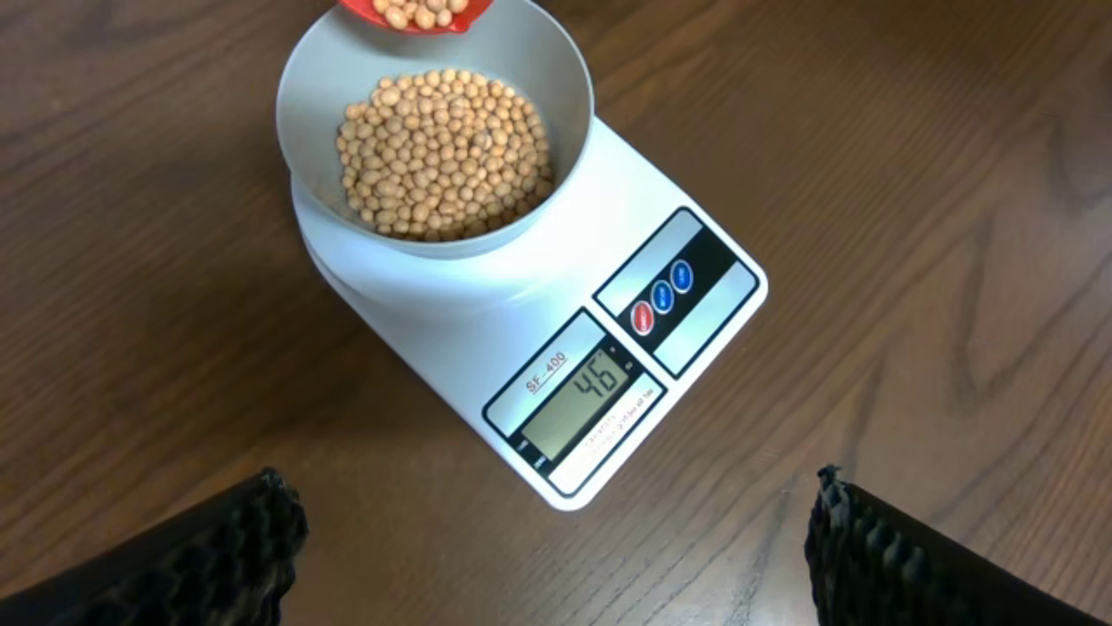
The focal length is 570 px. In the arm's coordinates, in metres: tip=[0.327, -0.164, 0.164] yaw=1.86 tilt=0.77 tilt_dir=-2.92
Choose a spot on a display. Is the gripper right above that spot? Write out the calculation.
Display: at (593, 385)
Going straight down, the gripper lands at: (535, 500)
Offset right in the picture ≈ 0.024 m
Offset up in the picture ≈ 0.050 m
Picture right, in the arm's axes = (cos(yaw), sin(yaw)) = (cos(1.86), sin(1.86)) = (-0.285, 0.958)
Picture up, in the arm's axes = (-sin(yaw), cos(yaw)) = (-0.958, -0.285)
Move = offset right × picture right + offset up × picture up = 0.024 × (-0.285, 0.958) + 0.050 × (-0.958, -0.285) = (-0.055, 0.009) m
Target = tip + move = (0.327, -0.164) + (-0.055, 0.009) = (0.272, -0.155) m
Distance to move = √((-0.055)² + 0.009²) = 0.056 m
Lined up (within 0.02 m)? 0.056 ≥ 0.02, so no
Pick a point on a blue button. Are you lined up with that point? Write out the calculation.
Blue button: at (681, 268)
Going straight down, the gripper lands at: (535, 500)
Offset right in the picture ≈ 0.068 m
Offset up in the picture ≈ 0.107 m
Picture right, in the arm's axes = (cos(yaw), sin(yaw)) = (cos(1.86), sin(1.86)) = (-0.285, 0.958)
Picture up, in the arm's axes = (-sin(yaw), cos(yaw)) = (-0.958, -0.285)
Move = offset right × picture right + offset up × picture up = 0.068 × (-0.285, 0.958) + 0.107 × (-0.958, -0.285) = (-0.122, 0.035) m
Target = tip + move = (0.327, -0.164) + (-0.122, 0.035) = (0.205, -0.129) m
Distance to move = √((-0.122)² + 0.035²) = 0.127 m
Lined up (within 0.02 m)? 0.127 ≥ 0.02, so no
